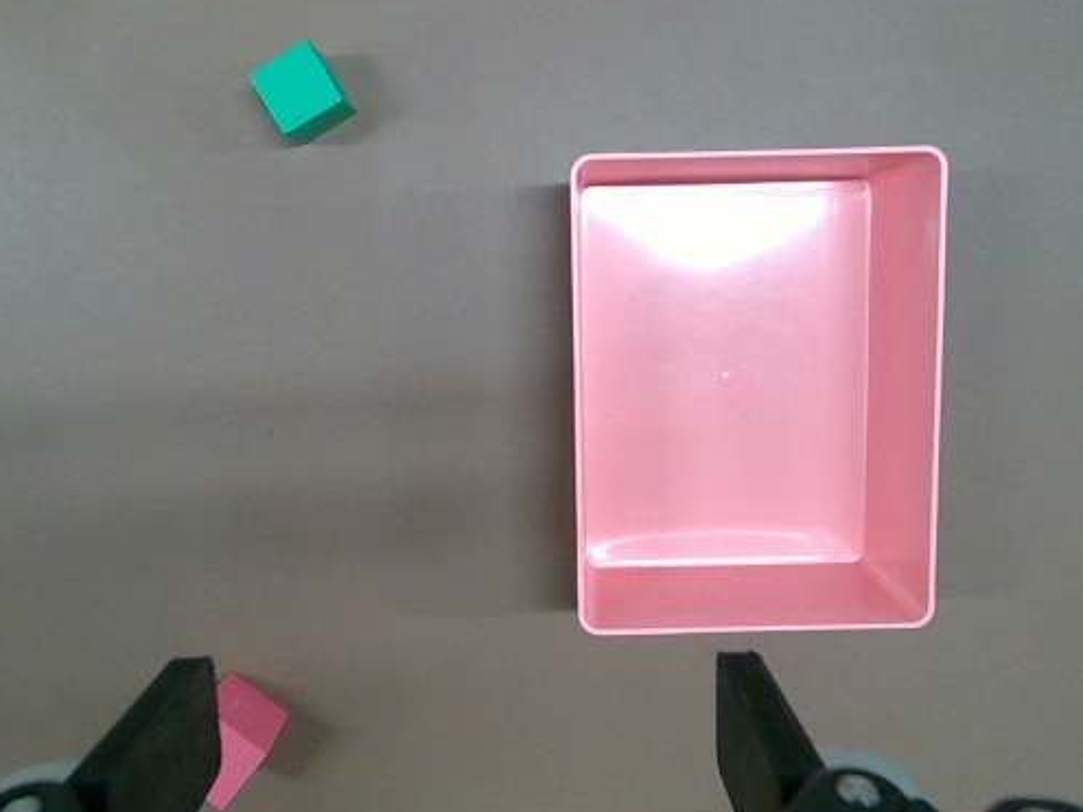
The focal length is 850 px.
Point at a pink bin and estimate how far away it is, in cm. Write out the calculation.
Location: (906, 377)
Endpoints: (758, 154), (765, 631)
Apparent span = √((765 - 758)² + (631 - 154)²) = 477 px
Actual span ≈ 32.6 cm
Depth = focal length · actual span / apparent span = 850 · 32.6 / 477 = 58.1 cm
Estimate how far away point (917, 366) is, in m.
0.578
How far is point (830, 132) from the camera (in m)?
0.630
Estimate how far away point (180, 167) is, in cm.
64.4
